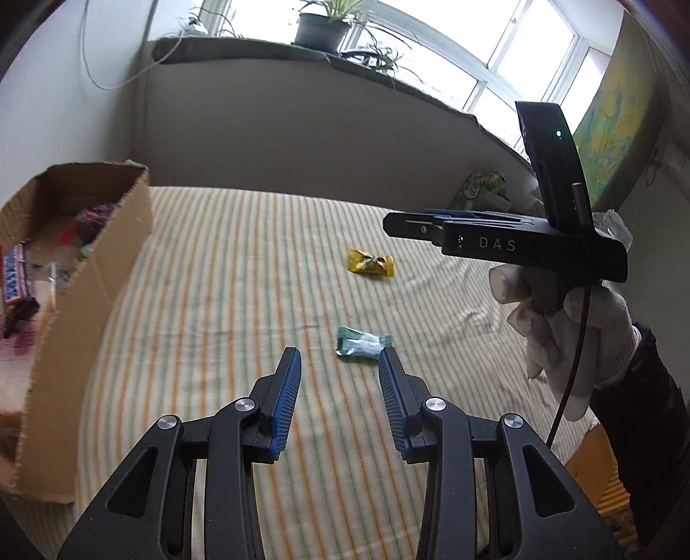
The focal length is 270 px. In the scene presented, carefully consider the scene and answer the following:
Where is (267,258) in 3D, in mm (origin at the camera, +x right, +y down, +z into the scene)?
(-65, -26, 232)

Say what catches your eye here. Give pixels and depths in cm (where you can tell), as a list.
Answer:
- yellow candy wrapper [370, 262]: 26.5 cm
- green candy wrapper [361, 346]: 20.1 cm
- green tin [481, 189]: 81.4 cm
- cardboard box [92, 275]

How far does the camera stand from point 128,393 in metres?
0.12

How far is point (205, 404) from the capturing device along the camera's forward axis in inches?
5.34

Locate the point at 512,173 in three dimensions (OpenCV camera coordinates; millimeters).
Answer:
(723, -476, 868)

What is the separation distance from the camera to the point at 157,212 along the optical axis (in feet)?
0.72

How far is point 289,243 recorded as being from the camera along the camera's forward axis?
254 mm

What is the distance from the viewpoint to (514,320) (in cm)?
17.5

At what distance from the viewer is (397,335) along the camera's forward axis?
0.23 meters

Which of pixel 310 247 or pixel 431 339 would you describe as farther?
pixel 310 247

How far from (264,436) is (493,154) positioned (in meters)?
1.08

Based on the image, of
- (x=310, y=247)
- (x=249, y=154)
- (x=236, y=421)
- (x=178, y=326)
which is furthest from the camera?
(x=249, y=154)

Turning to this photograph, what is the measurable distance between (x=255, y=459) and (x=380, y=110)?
0.77 meters

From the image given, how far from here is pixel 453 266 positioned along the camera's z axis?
335 mm

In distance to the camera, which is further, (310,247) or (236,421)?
(310,247)

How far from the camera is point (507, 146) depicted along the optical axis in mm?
760

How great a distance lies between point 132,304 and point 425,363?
9.63 inches

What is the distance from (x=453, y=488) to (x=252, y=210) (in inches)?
11.19
